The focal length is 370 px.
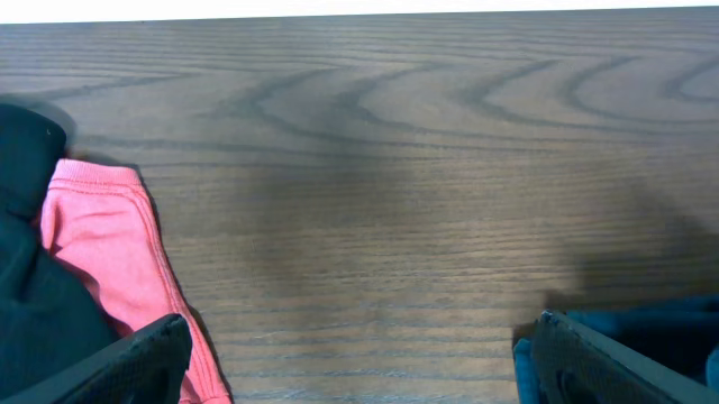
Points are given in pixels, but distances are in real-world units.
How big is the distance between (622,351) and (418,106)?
0.901ft

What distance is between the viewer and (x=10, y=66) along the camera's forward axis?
304mm

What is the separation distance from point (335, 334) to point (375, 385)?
4.2 cm

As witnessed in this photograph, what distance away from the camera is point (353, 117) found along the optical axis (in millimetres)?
310

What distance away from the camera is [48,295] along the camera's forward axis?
0.739ft

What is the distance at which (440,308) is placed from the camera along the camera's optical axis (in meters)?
0.260

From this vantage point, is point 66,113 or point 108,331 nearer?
point 108,331

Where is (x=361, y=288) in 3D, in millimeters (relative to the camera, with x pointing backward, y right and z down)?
(-260, -1, 61)

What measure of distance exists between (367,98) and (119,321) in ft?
0.810

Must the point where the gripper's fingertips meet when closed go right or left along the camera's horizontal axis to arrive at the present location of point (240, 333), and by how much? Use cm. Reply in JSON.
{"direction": "left", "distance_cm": 8.1}

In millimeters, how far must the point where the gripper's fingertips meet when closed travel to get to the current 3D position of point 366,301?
167

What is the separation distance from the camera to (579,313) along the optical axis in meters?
0.263

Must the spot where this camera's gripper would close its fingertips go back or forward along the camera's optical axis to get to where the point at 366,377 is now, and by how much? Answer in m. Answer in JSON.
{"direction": "forward", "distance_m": 0.145}

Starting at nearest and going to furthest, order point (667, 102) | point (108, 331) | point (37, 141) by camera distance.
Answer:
point (108, 331) < point (37, 141) < point (667, 102)

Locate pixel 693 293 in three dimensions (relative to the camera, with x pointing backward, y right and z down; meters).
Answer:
(-0.277, 0.254, 0.070)

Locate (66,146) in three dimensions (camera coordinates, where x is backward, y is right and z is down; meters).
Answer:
(-0.282, -0.231, -0.044)

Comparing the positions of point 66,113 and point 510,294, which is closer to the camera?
point 510,294

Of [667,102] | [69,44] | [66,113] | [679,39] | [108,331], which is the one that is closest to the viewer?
[108,331]

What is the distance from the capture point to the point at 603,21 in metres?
0.372

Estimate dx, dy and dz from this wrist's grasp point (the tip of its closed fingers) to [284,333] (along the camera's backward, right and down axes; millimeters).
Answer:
(-151, -52, 55)

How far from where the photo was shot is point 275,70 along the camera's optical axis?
12.67 inches

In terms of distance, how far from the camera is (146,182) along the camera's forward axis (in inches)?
10.88

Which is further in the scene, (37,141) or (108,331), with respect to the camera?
(37,141)

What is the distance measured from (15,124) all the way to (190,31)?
0.502 feet

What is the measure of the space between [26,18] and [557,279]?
0.496 meters

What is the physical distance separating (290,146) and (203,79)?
0.331ft

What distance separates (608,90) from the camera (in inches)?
13.45
